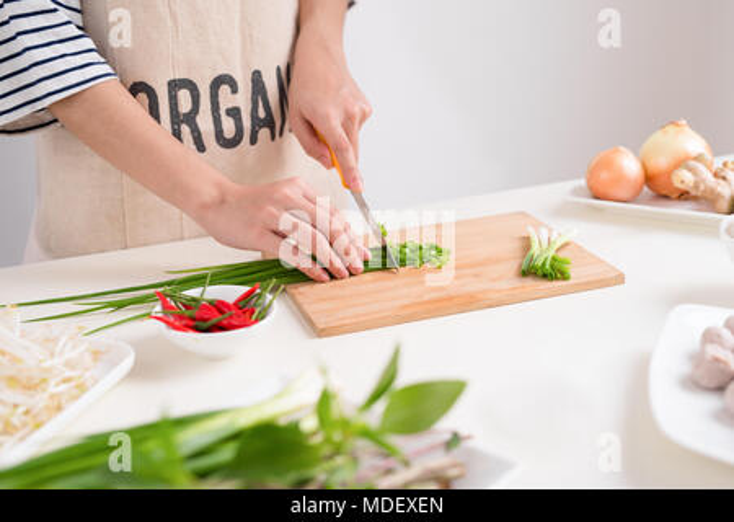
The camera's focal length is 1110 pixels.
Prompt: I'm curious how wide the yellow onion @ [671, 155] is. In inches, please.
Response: about 3.1 inches

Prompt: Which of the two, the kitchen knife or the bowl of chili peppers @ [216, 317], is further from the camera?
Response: the kitchen knife

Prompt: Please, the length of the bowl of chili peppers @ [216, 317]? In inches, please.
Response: about 3.9 inches

